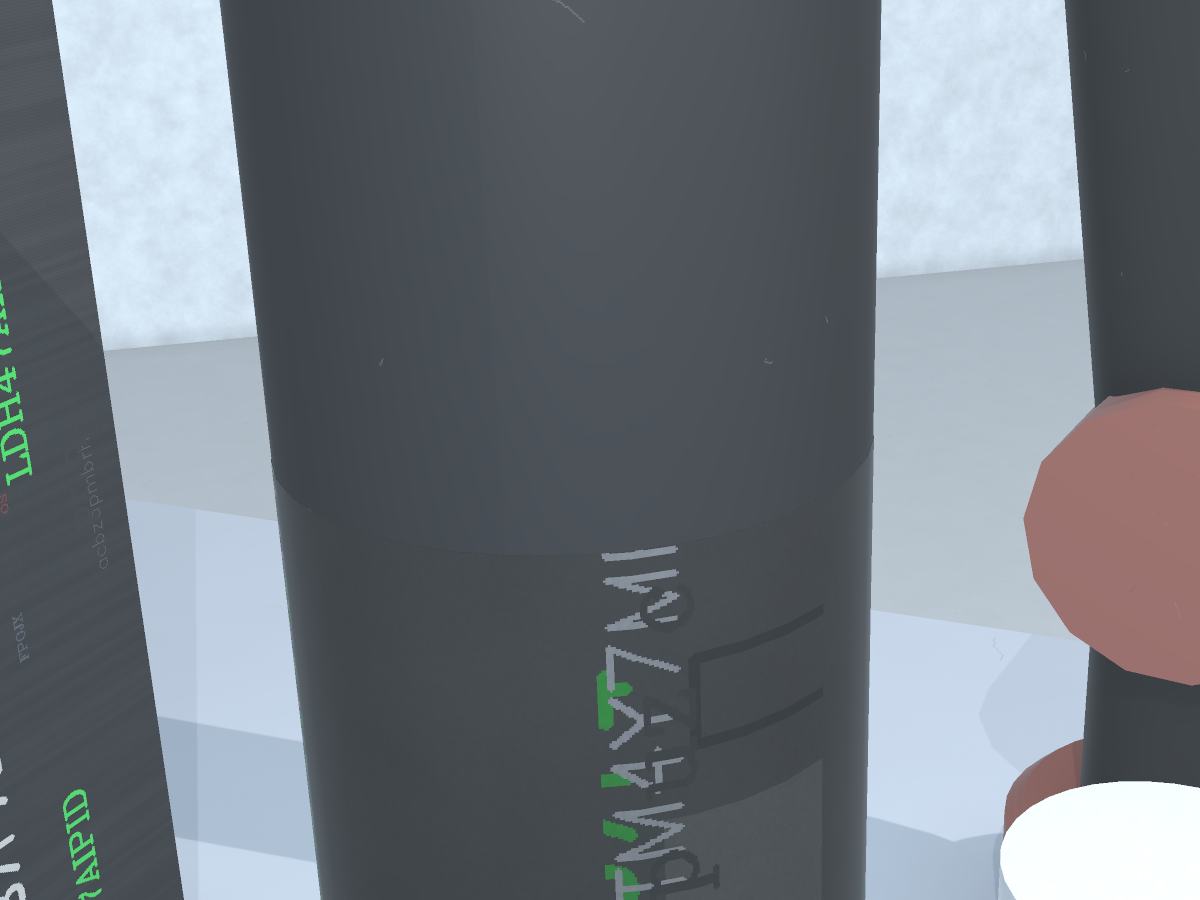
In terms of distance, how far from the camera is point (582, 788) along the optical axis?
9.44 inches

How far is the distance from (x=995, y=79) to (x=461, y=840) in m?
3.573

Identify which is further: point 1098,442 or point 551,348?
point 1098,442

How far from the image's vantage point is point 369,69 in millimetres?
210

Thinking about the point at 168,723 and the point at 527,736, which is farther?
the point at 168,723

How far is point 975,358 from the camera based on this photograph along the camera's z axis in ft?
10.669

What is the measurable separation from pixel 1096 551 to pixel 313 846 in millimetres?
208

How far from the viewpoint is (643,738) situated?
0.238 m

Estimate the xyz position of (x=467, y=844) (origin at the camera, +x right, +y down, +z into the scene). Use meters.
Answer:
(-0.018, 0.054, 0.246)

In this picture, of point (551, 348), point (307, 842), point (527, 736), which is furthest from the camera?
point (307, 842)

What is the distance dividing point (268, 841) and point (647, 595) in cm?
24.5

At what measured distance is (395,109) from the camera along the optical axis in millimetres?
210

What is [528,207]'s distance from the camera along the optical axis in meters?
0.211

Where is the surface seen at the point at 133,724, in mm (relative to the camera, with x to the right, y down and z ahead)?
(-92, 54, 358)

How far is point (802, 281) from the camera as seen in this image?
0.746 ft

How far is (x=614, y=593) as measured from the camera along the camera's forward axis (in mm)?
230

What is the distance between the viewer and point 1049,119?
3686 mm

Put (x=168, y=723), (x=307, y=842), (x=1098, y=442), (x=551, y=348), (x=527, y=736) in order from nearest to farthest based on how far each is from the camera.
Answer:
(x=551, y=348)
(x=527, y=736)
(x=1098, y=442)
(x=307, y=842)
(x=168, y=723)

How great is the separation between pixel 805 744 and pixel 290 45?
4.59 inches

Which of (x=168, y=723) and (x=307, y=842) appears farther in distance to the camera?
(x=168, y=723)

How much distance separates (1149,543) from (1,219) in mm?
212

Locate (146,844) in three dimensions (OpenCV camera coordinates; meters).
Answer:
(-0.092, 0.080, 0.366)

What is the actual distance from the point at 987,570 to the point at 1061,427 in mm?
562
